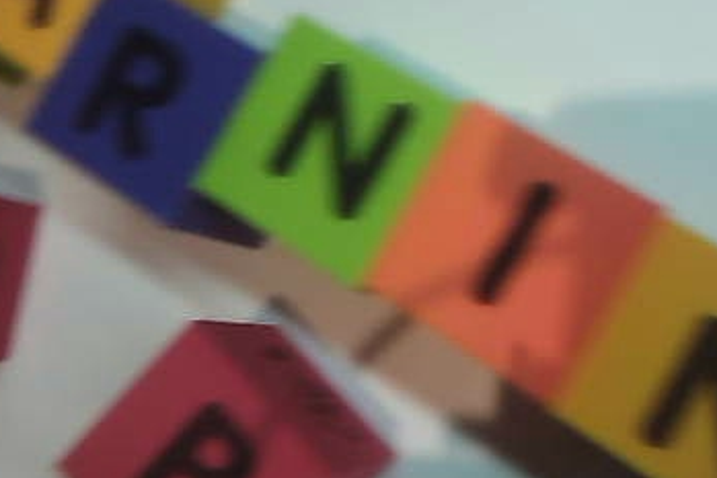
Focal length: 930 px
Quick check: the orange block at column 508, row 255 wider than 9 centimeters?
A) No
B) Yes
A) No
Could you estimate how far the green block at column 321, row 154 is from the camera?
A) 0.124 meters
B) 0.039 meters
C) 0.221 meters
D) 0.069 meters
C) 0.221 meters
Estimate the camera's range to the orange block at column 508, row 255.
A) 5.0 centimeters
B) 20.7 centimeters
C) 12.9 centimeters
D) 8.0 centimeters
B) 20.7 centimeters
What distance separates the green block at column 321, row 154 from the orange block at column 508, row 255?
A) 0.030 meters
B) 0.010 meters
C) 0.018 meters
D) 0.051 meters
D) 0.051 meters
